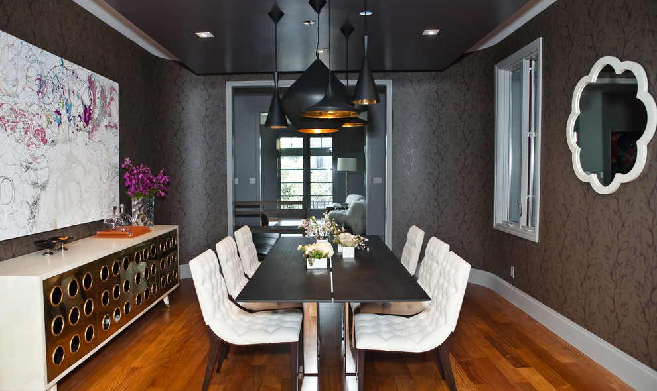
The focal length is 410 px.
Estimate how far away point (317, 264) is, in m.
2.920
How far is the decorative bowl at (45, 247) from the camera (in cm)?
283.4
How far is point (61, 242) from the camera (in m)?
2.998
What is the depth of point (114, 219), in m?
3.734
